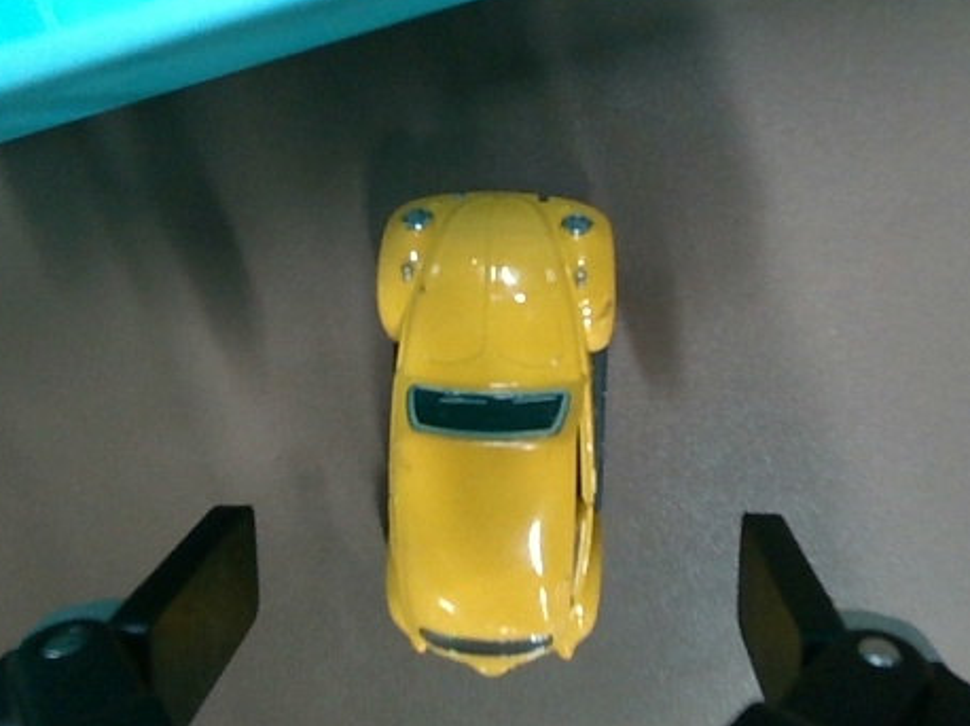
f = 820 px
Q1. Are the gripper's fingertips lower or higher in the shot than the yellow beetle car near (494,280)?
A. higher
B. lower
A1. B. lower

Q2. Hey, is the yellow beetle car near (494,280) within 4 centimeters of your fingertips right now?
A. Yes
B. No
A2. B. No

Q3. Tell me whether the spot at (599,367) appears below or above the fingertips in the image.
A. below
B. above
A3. B. above

